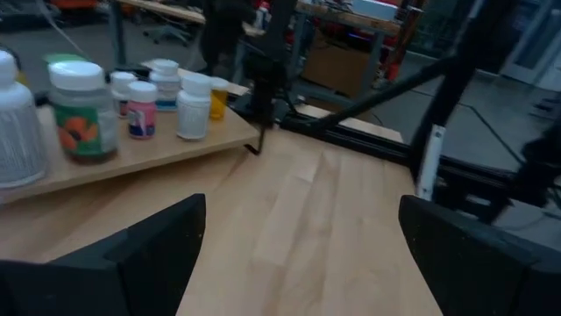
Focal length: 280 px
gripper advance to level with the white bottle seen at 194,96 ... 12.9 inches
the cap seen at 76,75 above/below tool axis (wrist cam) ... Up 1.5 inches
TCP aim correction toward the white bottle seen at 194,96 ... Left 5.6 inches / up 0.0 inches
required lateral move for the pinkish bottle seen at 141,111 ... Left
TCP advance needed to reach the pinkish bottle seen at 141,111 ... 12.0 inches
the cap seen at 76,75 left/right of gripper ... Left
